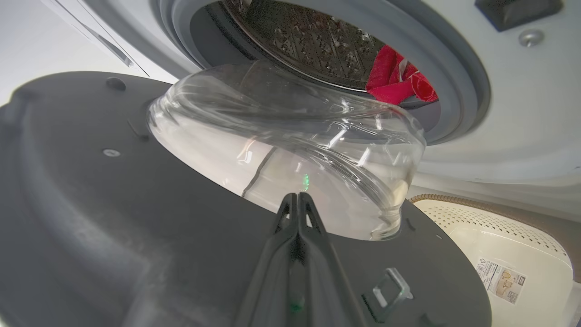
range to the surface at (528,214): 0.320 m
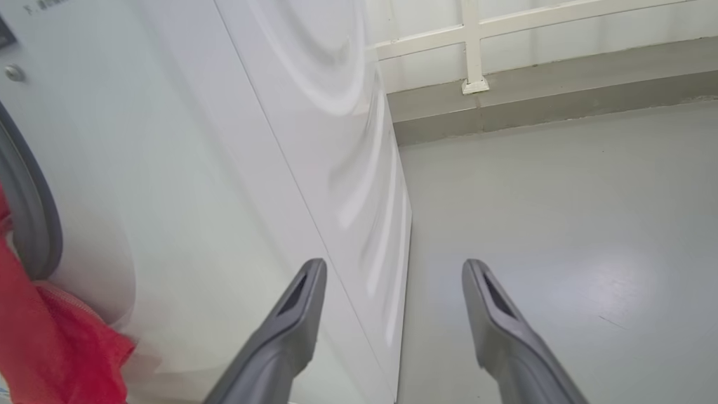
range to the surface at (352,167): 0.378 m
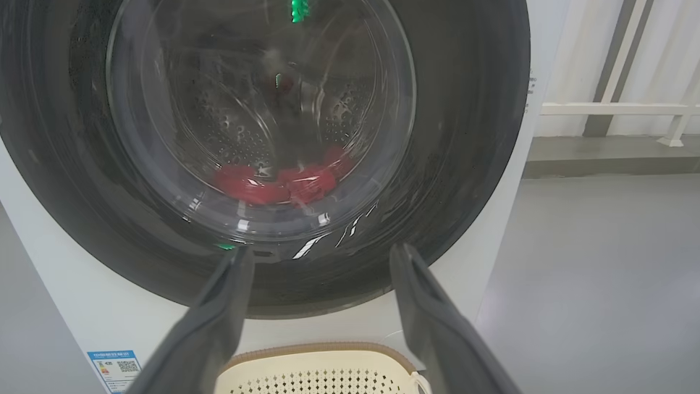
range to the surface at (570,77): 1.454 m
